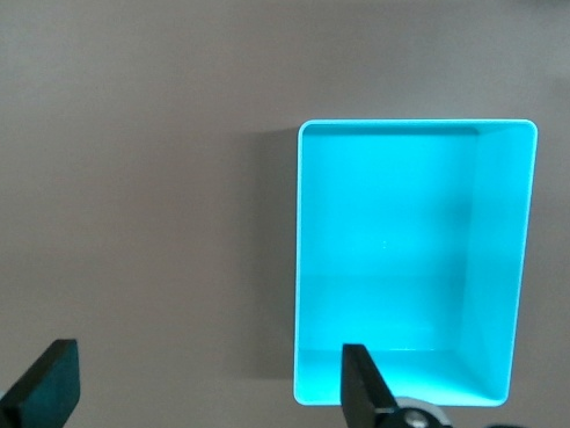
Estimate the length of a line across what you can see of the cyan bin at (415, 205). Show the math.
Real size ≈ 25.5 cm
Edge pixels: (297, 260), (522, 264)
Apparent size = √((522 − 297)² + (264 − 260)²) = 225 px
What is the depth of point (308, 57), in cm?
53.8
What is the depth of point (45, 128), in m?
0.561
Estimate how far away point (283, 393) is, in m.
0.617
